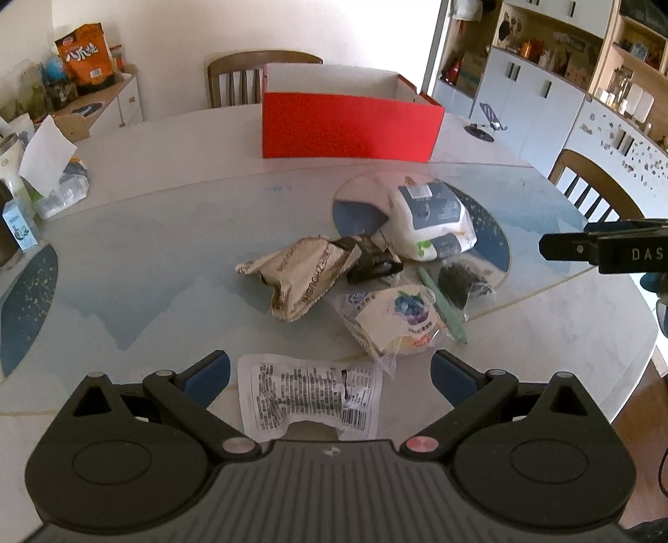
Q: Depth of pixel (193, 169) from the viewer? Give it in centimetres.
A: It's roughly 41.1 centimetres from the lens.
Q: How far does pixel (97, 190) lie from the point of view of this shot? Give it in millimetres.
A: Depth: 366 millimetres.
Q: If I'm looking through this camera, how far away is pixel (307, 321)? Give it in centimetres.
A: Estimated at 27.0 centimetres.
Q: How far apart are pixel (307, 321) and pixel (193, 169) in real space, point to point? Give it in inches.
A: About 12.0 inches, straight-line.
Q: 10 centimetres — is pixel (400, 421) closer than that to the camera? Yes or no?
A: No
